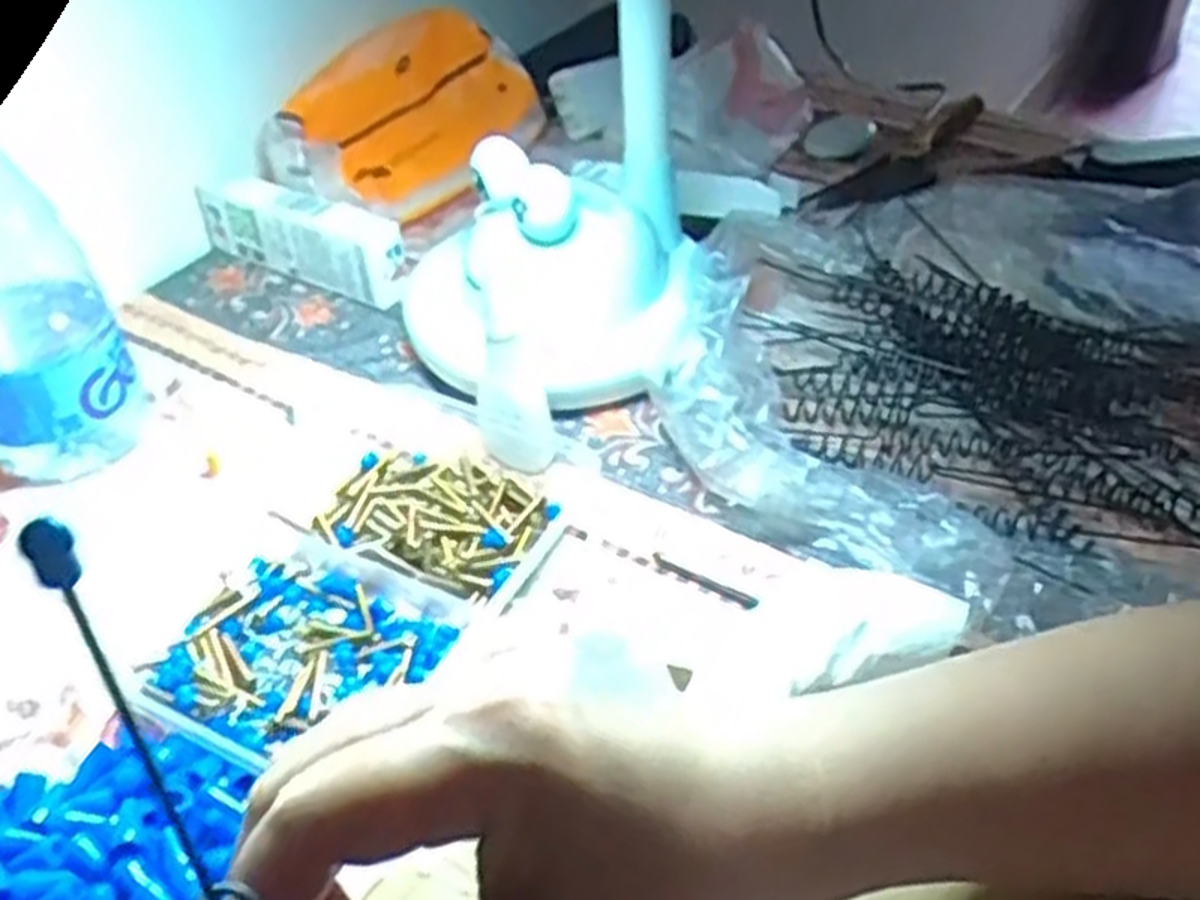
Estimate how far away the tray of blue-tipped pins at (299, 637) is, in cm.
37.4
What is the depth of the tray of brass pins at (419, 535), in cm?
42.9
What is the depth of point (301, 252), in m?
0.549
